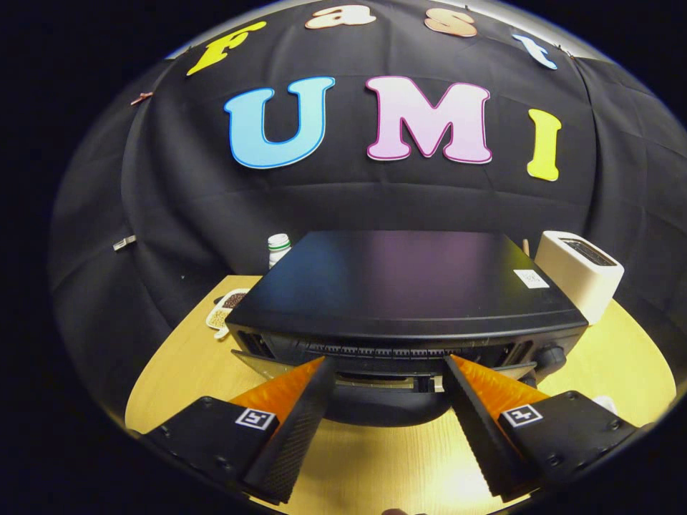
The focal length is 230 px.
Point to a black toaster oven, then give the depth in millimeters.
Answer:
(406,287), 208 millimeters

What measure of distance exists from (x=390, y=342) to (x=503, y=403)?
0.10 meters

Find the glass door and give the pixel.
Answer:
(385, 383)

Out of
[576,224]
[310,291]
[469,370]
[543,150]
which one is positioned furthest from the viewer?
[576,224]

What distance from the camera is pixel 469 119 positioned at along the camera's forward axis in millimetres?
500

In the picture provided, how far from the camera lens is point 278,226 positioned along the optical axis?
699 millimetres

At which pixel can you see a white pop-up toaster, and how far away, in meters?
(580,272), 0.262 meters

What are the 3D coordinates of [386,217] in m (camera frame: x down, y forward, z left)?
(-0.136, 0.666, -0.121)

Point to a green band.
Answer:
[278, 248]

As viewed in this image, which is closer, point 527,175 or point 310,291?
point 310,291

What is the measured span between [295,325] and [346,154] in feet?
1.87

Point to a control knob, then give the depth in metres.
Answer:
(549, 355), 0.128 metres

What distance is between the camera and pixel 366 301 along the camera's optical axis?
0.642 feet

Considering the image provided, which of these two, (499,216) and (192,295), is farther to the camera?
(192,295)

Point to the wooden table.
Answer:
(177, 373)

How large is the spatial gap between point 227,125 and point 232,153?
118 millimetres

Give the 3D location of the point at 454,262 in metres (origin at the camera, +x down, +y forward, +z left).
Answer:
(0.005, 0.239, -0.122)

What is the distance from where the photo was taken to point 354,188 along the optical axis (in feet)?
2.09

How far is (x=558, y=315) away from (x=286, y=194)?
2.249 feet

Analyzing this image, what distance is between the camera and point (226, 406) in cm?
7.1

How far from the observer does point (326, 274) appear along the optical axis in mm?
249

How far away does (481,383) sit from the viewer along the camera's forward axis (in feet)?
0.29

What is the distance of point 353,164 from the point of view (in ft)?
1.99
